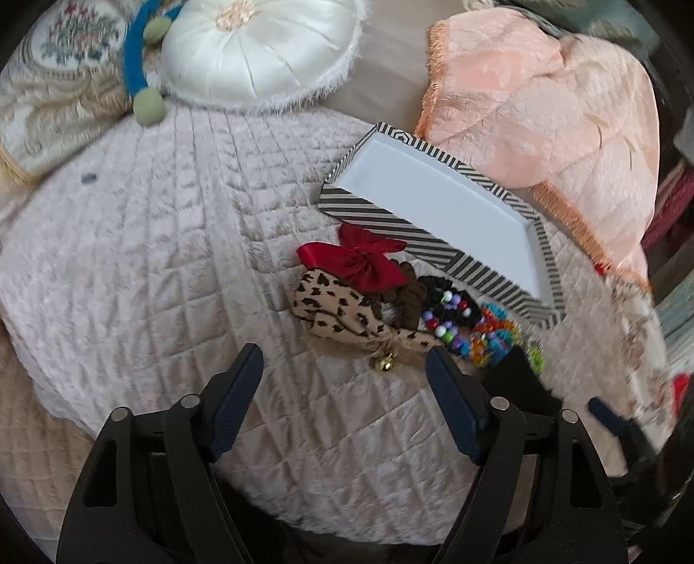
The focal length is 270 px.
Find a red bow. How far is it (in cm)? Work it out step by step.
Location: (360, 263)
Opposite edges: (310, 243), (402, 273)
Size in the image = √((402 − 310)² + (273 − 243)²) = 97 px
Physical size ≈ 7.5 cm
Distance from the camera = focal length × physical size ÷ size in the image = 270 × 7.5 ÷ 97 = 20.9 cm
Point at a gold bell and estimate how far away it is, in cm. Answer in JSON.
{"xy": [386, 363], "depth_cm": 18.3}
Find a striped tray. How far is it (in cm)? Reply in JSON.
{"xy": [338, 202], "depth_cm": 25.4}
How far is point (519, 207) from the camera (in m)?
0.385
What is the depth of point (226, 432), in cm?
6.7
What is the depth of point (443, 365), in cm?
9.3
